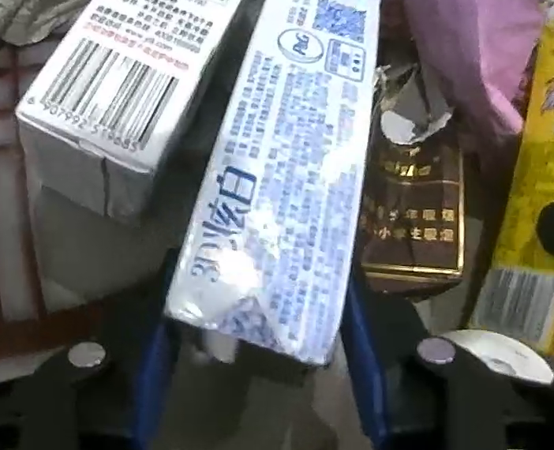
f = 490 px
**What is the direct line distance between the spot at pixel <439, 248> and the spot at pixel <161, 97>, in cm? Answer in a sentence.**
Between the spot at pixel <439, 248> and the spot at pixel <161, 97>, the distance is 10.4 centimeters.

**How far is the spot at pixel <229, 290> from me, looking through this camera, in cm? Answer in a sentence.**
From the lens, the spot at pixel <229, 290> is about 10.0 centimeters away.

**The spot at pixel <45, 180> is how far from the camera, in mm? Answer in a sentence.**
The camera is separated from the spot at pixel <45, 180> by 139 millimeters.

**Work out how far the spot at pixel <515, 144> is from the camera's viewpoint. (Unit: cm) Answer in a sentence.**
The depth of the spot at pixel <515, 144> is 17.4 centimeters.

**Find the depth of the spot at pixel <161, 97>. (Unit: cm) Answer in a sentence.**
From the lens, the spot at pixel <161, 97> is about 11.3 centimeters away.

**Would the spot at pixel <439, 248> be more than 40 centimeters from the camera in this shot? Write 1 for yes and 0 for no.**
0

